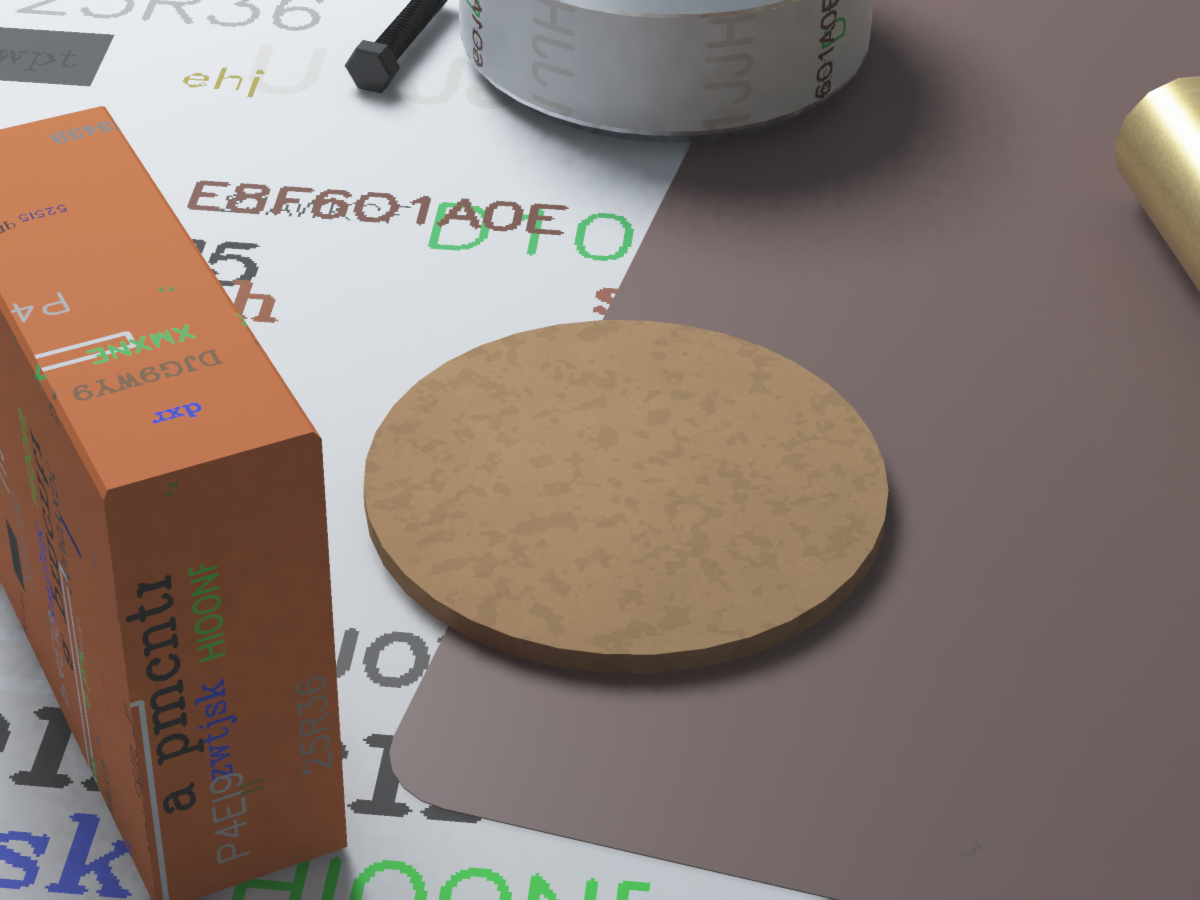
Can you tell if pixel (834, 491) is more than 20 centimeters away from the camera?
yes
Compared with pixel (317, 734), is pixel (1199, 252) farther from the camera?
yes
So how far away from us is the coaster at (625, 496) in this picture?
43.9 centimeters
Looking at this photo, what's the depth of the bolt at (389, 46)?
54.4 centimeters
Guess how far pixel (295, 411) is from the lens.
33.9 centimeters
